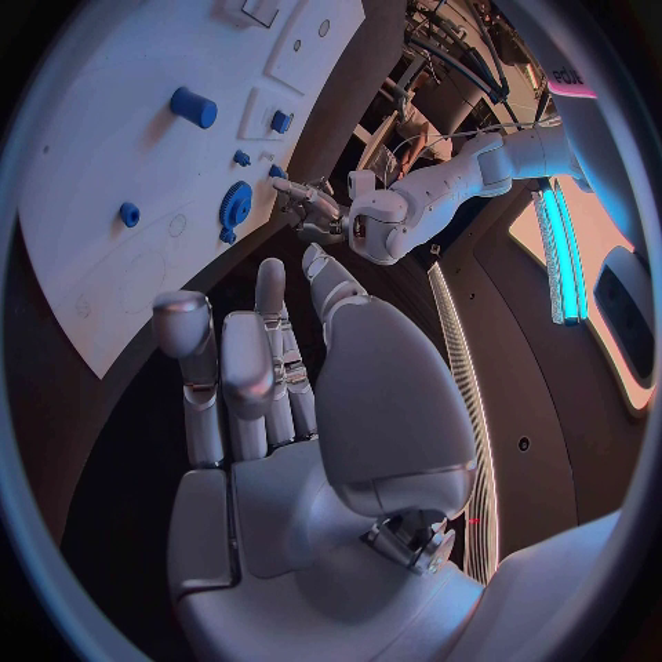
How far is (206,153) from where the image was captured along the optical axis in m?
0.132

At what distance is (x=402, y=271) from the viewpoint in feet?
6.689

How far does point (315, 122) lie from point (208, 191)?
0.838ft

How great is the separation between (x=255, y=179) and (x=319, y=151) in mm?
261

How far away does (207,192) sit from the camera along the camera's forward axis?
170 mm

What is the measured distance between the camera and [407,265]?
2.268 m

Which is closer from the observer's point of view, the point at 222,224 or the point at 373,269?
the point at 222,224

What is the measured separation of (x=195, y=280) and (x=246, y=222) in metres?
0.126

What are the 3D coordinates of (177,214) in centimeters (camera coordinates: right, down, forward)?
(-15.6, -9.8, 14.4)

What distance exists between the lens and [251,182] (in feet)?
0.794

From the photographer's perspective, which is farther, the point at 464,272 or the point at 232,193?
the point at 464,272

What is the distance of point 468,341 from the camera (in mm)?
1544

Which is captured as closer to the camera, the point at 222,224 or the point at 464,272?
the point at 222,224

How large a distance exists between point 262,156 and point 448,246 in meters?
3.220

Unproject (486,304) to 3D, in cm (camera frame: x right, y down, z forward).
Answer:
(165.6, -22.3, 149.0)

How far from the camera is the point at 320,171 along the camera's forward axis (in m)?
0.525

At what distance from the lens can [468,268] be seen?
1.931m

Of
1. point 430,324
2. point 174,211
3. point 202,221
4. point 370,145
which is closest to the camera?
point 174,211

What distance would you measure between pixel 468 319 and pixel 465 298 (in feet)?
0.898

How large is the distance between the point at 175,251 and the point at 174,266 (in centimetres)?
1.9

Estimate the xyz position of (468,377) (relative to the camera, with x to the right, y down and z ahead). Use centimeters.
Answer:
(128.8, 33.4, 137.1)

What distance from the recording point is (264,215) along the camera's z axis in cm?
36.2

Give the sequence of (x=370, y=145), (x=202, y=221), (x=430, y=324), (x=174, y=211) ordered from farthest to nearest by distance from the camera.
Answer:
(x=430, y=324), (x=370, y=145), (x=202, y=221), (x=174, y=211)
